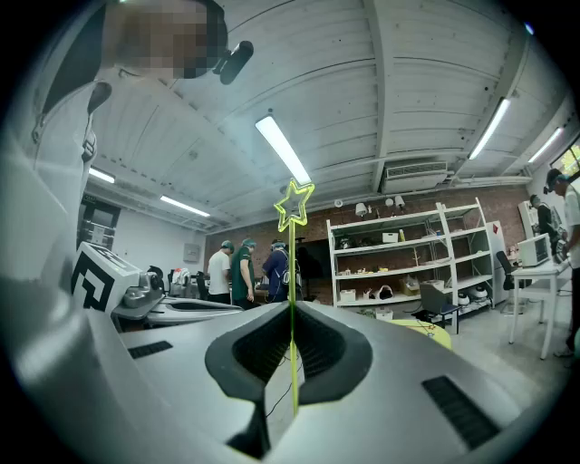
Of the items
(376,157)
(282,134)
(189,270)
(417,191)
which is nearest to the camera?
(282,134)

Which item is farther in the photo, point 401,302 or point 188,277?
point 188,277

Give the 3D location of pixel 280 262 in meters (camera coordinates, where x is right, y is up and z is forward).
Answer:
(-0.164, -0.418, 1.935)

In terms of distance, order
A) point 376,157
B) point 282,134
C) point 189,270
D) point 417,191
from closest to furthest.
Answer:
point 282,134 < point 376,157 < point 417,191 < point 189,270

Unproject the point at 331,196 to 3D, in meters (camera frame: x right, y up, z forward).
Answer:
(1.023, 0.966, 3.435)

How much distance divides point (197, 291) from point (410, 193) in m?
5.931

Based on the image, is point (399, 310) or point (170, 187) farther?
point (170, 187)

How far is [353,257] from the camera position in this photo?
2785mm

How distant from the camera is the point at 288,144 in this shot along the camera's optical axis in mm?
1484

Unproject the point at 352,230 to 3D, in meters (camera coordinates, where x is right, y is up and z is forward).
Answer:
(1.236, 0.053, 2.645)

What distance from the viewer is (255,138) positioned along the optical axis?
1.743m

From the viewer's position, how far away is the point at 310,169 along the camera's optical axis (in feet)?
8.157

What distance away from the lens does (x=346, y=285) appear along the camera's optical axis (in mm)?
2724

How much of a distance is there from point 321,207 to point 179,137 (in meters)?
3.107

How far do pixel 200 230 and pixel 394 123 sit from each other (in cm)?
613.2

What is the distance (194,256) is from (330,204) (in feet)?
16.795

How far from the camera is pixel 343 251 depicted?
2.276 meters

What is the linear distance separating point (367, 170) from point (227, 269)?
319.4cm

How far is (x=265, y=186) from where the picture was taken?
9.606ft

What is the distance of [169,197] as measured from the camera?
8.137 ft

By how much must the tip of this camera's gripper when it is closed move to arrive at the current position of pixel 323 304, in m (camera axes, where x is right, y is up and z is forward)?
(0.723, -1.532, 2.724)

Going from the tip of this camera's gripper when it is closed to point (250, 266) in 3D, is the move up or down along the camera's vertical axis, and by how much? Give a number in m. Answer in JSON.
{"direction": "down", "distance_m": 0.431}

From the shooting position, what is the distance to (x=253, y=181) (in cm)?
275.9

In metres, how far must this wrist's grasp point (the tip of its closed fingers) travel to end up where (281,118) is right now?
2.067

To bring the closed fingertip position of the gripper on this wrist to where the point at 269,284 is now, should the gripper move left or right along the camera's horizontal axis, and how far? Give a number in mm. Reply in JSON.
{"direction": "left", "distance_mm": 319}

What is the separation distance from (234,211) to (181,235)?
2.418 meters
